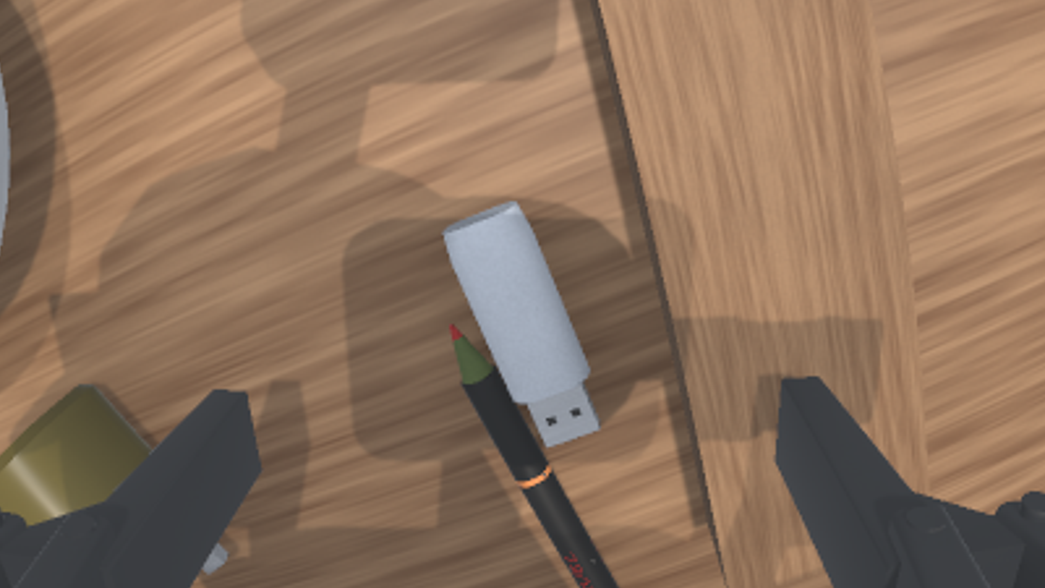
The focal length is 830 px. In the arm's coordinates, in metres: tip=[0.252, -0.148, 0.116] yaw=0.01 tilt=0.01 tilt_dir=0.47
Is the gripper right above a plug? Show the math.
Plug: pixel (523, 320)
Going straight down, the gripper lands at: (518, 357)
Gap right in the image ≈ 0.001 m
Gap up in the image ≈ 0.008 m
Image right, in the arm's axes = (cos(yaw), sin(yaw)) = (cos(0.01), sin(0.01)) = (1.000, 0.010)
Image up, in the arm's axes = (-sin(yaw), cos(yaw)) = (-0.010, 1.000)
Move = gap right · image right + gap up · image up = 0.001 · (1.000, 0.010) + 0.008 · (-0.010, 1.000) = (0.001, 0.008) m
New position = tip + move = (0.252, -0.148) + (0.001, 0.008) = (0.253, -0.140) m
Distance to move = √(0.001² + 0.008²) = 0.008 m
Lined up (within 0.02 m)? 0.008 < 0.02, so yes
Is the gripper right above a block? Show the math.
Block: pixel (761, 189)
Going straight down, the gripper lands at: (518, 357)
Gap right in the image ≈ 0.042 m
Gap up in the image ≈ 0.036 m
Image right, in the arm's axes = (cos(yaw), sin(yaw)) = (cos(0.01), sin(0.01)) = (1.000, 0.010)
Image up, in the arm's axes = (-sin(yaw), cos(yaw)) = (-0.010, 1.000)
Move = gap right · image right + gap up · image up = 0.042 · (1.000, 0.010) + 0.036 · (-0.010, 1.000) = (0.042, 0.036) m
New position = tip + move = (0.252, -0.148) + (0.042, 0.036) = (0.294, -0.112) m
Distance to move = √(0.042² + 0.036²) = 0.055 m
Lined up (within 0.02 m)? 0.055 ≥ 0.02, so no
